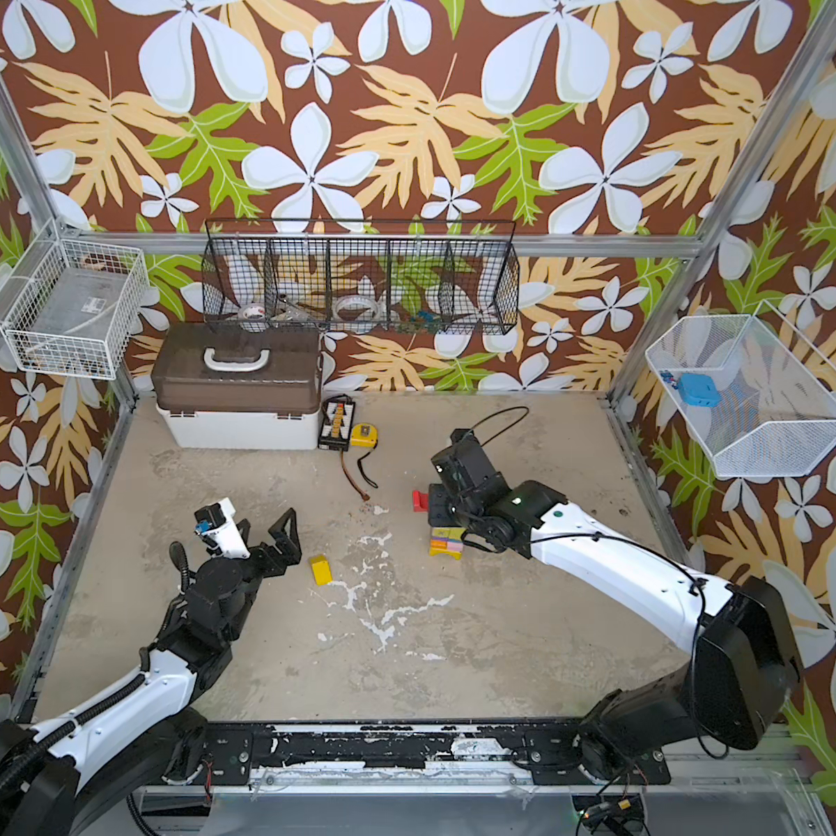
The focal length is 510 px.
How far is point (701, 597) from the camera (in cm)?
45.4
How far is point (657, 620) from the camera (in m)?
0.480
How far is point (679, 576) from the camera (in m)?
0.477
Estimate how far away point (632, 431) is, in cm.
121.8
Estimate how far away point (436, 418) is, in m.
1.194
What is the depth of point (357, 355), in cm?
118.8
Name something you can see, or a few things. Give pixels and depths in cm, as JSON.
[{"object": "black base rail", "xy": [351, 754], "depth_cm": 76.4}, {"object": "brown lid white toolbox", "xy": [226, 387], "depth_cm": 97.3}, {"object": "yellow tape measure", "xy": [364, 434], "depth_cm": 112.9}, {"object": "black charging board yellow connectors", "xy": [336, 420], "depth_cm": 116.3}, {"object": "blue object in basket", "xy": [697, 389], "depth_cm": 87.1}, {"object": "aluminium corner frame post", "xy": [738, 205], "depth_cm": 87.5}]
